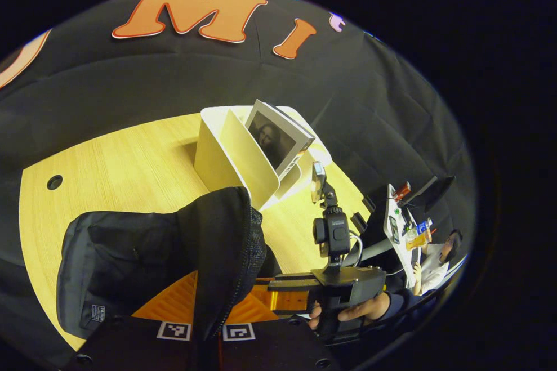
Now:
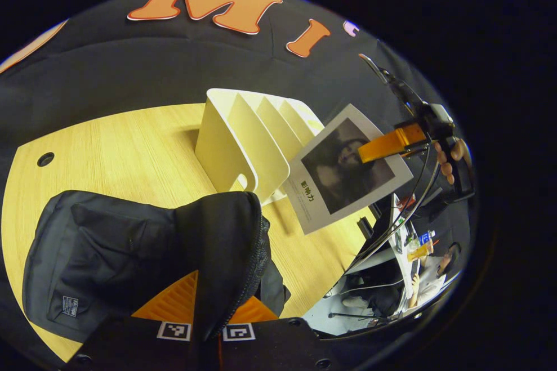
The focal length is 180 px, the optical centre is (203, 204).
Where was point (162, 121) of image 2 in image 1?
[160, 137]
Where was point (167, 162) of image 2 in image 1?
[170, 178]
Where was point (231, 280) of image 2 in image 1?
on the gripper
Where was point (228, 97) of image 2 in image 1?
[220, 115]
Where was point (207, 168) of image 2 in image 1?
[207, 182]
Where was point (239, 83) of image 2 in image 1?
[231, 92]
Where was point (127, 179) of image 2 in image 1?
[135, 197]
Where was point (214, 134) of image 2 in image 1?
[211, 149]
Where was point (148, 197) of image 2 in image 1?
[156, 212]
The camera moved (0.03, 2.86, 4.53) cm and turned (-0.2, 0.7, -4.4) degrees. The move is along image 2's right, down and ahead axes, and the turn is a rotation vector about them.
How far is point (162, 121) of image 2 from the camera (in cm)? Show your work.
In image 1: (160, 137)
Lens distortion: too large to triangulate
Depth ≈ 49.5 cm
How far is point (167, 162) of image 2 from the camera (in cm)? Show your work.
In image 1: (170, 178)
Lens distortion: too large to triangulate
Depth ≈ 42.3 cm
